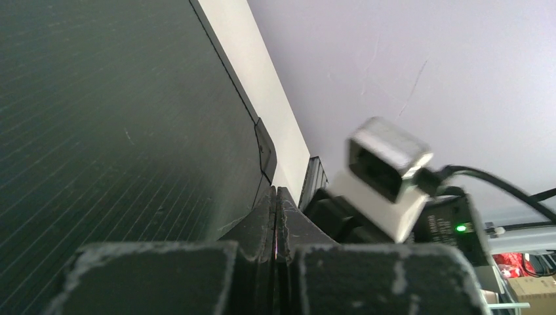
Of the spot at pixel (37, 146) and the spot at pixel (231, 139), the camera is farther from the spot at pixel (231, 139).
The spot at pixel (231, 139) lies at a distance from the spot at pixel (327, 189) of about 19.6 centimetres.
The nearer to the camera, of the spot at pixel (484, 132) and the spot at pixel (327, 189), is the spot at pixel (327, 189).
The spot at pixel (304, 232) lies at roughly 8.5 centimetres from the camera.
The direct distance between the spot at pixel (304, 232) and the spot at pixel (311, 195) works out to 54.0 centimetres.
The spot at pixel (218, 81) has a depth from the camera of 36.0 centimetres.
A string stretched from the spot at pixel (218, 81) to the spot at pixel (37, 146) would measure 23.1 centimetres.
